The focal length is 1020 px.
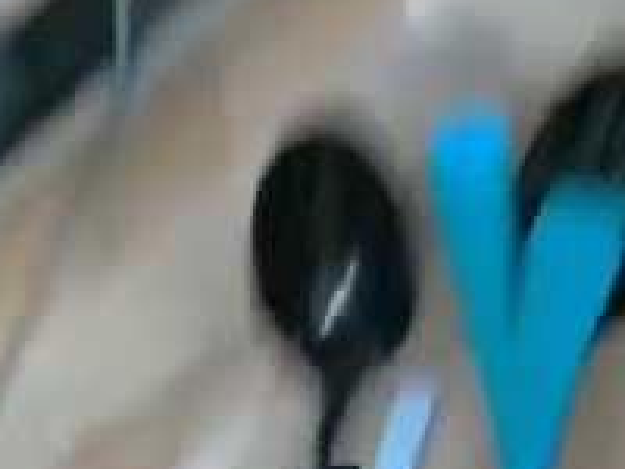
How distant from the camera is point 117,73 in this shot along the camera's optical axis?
0.27 m

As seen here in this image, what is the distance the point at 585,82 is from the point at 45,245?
14.4 centimetres

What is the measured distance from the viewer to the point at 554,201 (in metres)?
0.22

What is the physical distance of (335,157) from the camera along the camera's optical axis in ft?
0.80

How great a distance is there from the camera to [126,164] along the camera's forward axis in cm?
27.0

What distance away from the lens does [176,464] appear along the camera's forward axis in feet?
0.85

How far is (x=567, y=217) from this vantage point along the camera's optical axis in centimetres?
22.1

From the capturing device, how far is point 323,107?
0.26 m

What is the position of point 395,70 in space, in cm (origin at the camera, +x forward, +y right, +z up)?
(25.3, 2.1, 4.0)

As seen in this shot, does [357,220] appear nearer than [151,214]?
Yes

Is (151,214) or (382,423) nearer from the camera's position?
(382,423)

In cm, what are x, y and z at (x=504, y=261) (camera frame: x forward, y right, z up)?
(22.9, 4.4, -0.6)

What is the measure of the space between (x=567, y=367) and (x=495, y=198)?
0.137 feet

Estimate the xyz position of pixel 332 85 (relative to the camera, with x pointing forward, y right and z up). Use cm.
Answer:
(25.7, 0.6, 3.6)

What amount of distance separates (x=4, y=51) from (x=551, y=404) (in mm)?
156

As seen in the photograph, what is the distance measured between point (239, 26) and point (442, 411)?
0.11m

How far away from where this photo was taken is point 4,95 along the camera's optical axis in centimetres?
26.7

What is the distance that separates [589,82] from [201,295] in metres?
0.11

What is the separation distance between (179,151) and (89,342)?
55 mm

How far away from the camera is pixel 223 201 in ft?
0.86
